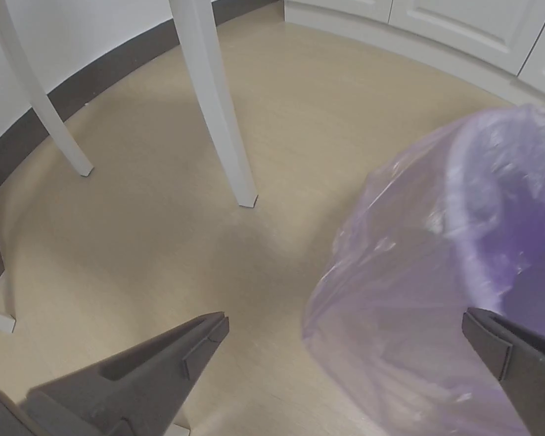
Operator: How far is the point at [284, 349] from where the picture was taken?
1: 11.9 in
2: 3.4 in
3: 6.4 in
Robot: 1
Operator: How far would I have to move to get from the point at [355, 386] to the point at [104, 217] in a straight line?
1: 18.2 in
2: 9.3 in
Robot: 1
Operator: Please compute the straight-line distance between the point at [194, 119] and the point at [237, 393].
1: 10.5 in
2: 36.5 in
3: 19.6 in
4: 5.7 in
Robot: 3
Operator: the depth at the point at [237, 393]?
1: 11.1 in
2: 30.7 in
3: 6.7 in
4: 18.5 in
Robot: 1
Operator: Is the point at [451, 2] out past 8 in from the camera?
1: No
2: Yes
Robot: 2
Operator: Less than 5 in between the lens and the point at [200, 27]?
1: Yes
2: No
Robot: 2
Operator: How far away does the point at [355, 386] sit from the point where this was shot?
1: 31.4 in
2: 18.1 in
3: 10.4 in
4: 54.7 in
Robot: 3
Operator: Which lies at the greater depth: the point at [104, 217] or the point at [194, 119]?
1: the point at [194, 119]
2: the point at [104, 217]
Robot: 1
